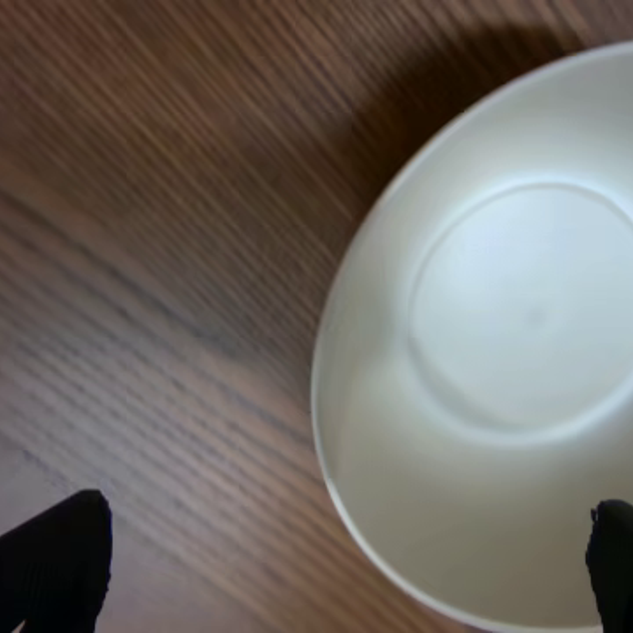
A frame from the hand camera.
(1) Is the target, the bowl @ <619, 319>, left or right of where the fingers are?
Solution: Right, no doubt.
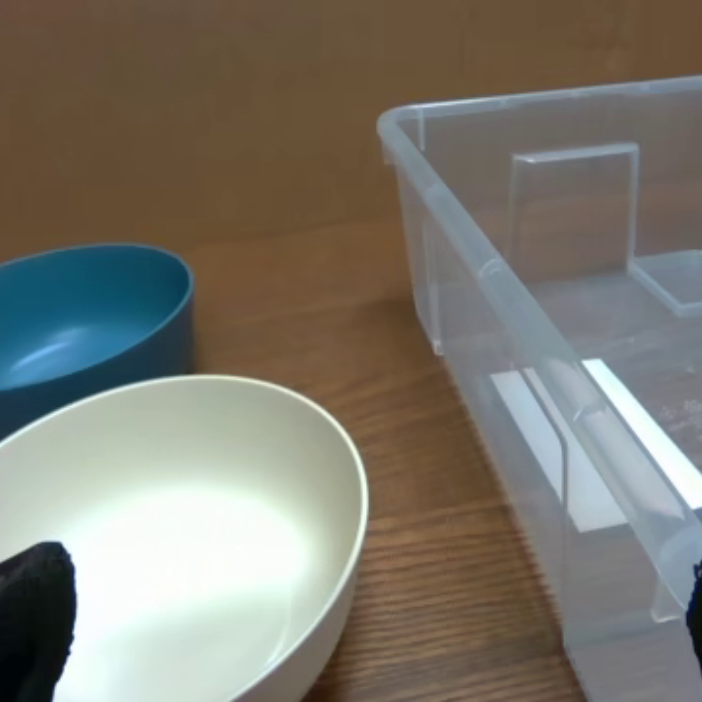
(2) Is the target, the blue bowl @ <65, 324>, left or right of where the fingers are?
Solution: Left, no doubt.
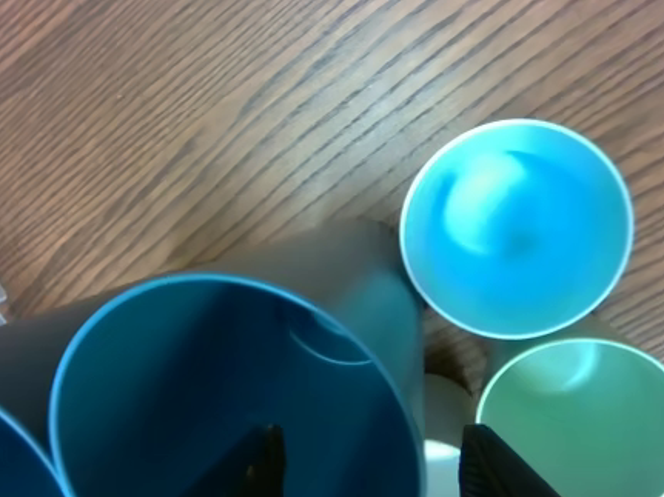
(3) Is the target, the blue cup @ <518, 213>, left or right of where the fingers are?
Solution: Right, no doubt.
